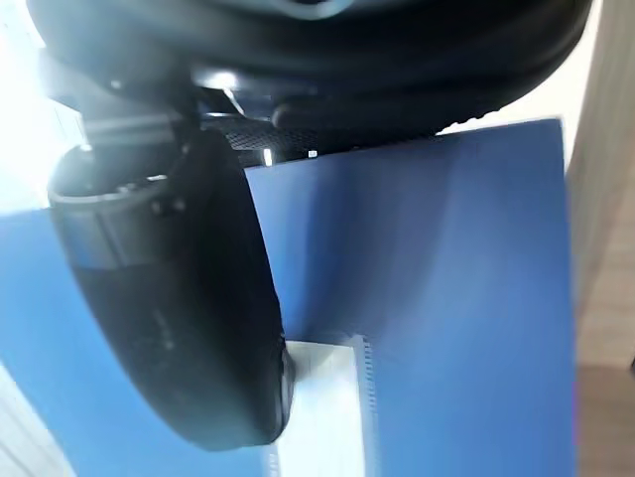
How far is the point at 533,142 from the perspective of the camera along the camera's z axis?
3.83 inches

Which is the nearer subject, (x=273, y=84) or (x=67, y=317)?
(x=273, y=84)

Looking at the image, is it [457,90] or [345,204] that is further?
[345,204]

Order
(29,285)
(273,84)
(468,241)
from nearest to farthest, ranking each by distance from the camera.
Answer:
(273,84), (468,241), (29,285)

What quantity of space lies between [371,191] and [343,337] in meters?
0.061

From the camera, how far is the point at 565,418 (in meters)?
0.116

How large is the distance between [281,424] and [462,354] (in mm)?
76

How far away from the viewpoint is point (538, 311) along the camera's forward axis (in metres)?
0.109

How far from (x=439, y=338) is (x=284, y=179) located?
87 mm

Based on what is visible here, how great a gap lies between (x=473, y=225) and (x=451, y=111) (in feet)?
0.174

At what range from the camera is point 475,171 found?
10.2cm

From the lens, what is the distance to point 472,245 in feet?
0.353

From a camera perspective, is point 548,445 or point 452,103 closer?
point 452,103

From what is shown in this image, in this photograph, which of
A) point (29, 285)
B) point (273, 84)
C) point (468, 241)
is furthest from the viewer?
point (29, 285)

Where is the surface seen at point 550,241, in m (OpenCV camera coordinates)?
(0.078, 0.000, 0.103)

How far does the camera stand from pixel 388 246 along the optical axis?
0.114 metres

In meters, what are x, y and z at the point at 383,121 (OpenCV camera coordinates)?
(0.013, -0.026, 0.065)

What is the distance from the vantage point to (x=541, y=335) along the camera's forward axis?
110 millimetres

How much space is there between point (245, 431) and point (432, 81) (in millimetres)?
88

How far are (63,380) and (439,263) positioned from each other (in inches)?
8.63

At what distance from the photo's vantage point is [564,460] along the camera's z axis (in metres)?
0.120

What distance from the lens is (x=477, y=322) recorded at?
0.114 meters

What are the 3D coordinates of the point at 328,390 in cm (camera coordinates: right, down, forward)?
(0.3, 6.5, 13.2)
